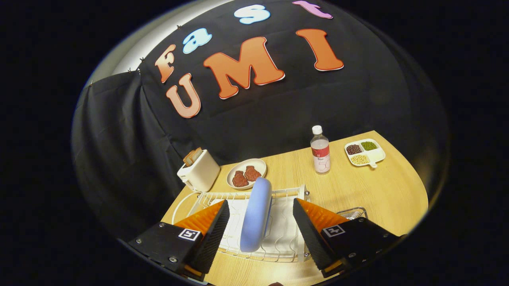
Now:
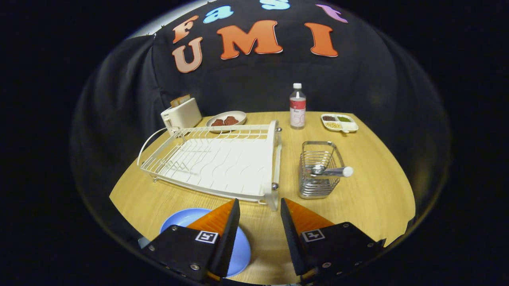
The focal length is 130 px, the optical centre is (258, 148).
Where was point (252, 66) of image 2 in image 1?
[258, 102]
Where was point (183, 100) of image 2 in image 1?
[195, 156]
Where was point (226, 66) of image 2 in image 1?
[228, 107]
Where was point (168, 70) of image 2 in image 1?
[170, 113]
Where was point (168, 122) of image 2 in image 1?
[188, 182]
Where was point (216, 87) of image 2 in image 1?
[225, 131]
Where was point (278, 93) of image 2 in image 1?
[293, 129]
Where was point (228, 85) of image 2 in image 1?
[238, 128]
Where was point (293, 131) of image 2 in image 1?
[319, 177]
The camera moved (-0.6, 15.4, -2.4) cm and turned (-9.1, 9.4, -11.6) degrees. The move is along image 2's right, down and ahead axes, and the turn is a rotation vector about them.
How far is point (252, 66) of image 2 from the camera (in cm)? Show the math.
In image 1: (258, 102)
Lens distortion: too large to triangulate
Estimated depth: about 55.9 cm
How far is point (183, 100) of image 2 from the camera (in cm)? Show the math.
In image 1: (195, 156)
Lens distortion: too large to triangulate
Estimated depth: about 52.0 cm
